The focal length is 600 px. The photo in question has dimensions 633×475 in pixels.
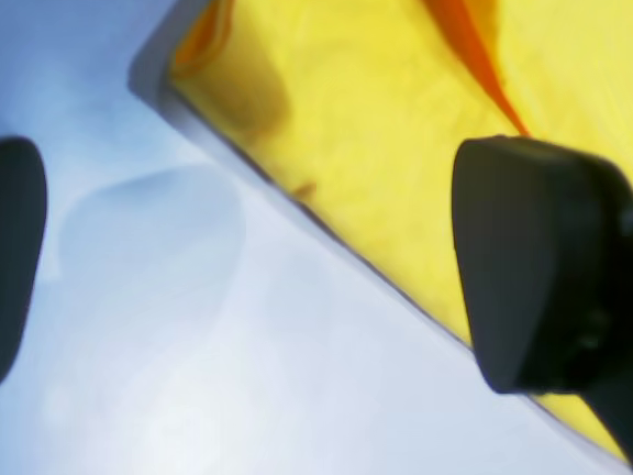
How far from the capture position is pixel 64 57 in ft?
0.38

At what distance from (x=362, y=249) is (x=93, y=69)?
8.7cm

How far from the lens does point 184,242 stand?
0.14 m

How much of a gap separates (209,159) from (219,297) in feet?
0.11

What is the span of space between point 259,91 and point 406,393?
10.1 centimetres

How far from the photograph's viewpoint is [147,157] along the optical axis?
13.0cm

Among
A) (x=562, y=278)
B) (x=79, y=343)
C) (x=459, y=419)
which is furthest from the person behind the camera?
(x=459, y=419)

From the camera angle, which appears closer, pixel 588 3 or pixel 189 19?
pixel 189 19

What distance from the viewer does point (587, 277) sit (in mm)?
74

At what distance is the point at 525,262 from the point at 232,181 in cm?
8.2

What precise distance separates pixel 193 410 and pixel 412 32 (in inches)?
4.93

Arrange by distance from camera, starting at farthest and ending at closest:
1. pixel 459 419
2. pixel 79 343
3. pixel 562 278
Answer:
pixel 459 419
pixel 79 343
pixel 562 278

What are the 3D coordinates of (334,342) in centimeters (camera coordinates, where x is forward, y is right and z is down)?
(16.8, 0.4, 2.8)

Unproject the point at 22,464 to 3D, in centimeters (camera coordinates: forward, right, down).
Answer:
(11.6, -5.8, 4.4)

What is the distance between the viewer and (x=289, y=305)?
6.19 inches

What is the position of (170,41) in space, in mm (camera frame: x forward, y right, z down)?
(132, -34, -45)

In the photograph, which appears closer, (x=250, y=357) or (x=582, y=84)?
(x=250, y=357)

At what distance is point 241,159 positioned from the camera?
146 millimetres

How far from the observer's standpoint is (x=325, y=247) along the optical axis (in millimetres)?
164

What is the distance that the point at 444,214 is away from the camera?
0.637 feet

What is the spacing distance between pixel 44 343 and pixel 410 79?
0.13 m

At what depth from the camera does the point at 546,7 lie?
233 millimetres
